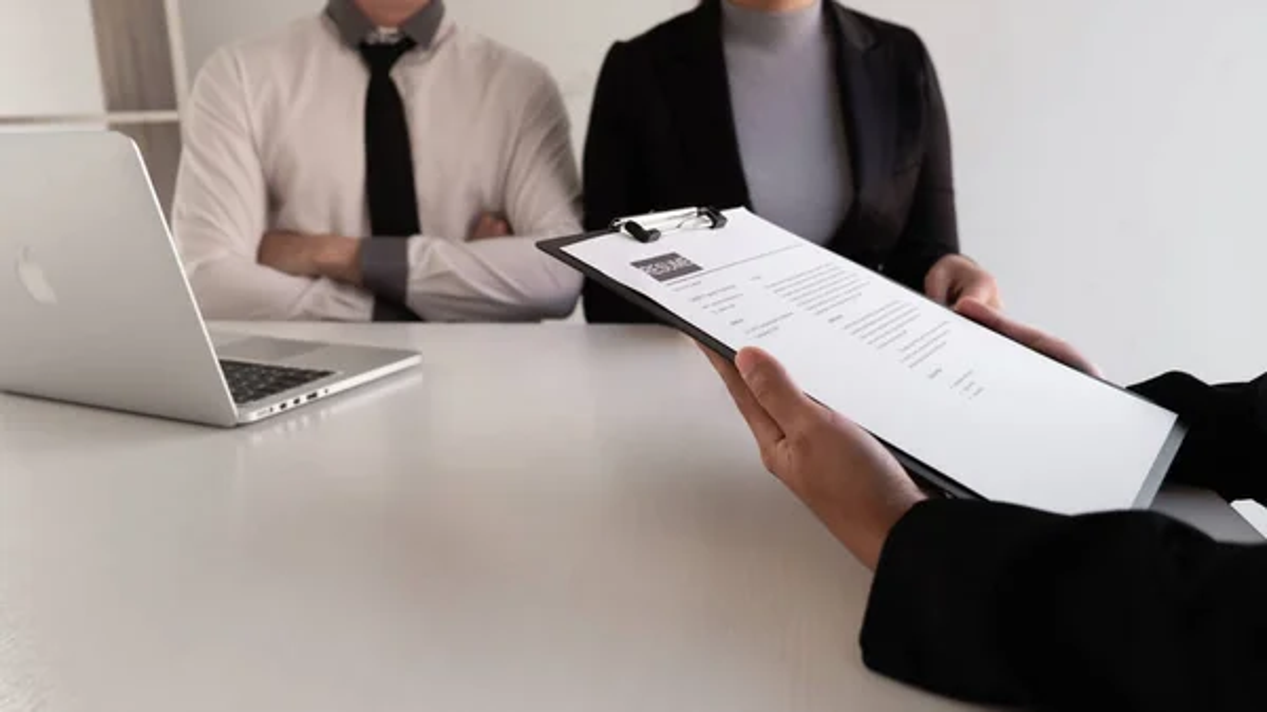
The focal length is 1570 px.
**What's the end-to-end length of the resume document? I need it in cm.**
about 30.5 cm

**How far off is the resume document from whoever took this picture? I need it in cm.**
about 74.3 cm

